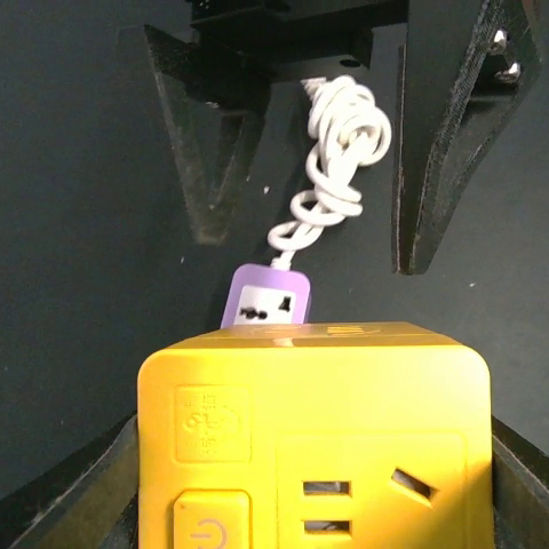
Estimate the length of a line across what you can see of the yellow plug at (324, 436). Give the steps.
Physical size ≈ 5.8 cm
Edge pixels: (140, 436), (490, 436)
Size in pixels = 490 − 140 = 350 px
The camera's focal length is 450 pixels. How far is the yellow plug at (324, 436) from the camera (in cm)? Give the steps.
Depth = focal length × physical size / size in pixels = 450 × 5.8 / 350 = 7.5 cm
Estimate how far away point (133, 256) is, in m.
0.315
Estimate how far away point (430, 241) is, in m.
0.126
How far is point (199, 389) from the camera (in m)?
0.074
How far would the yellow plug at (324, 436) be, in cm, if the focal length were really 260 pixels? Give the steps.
Depth = focal length × physical size / size in pixels = 260 × 5.8 / 350 = 4.3 cm
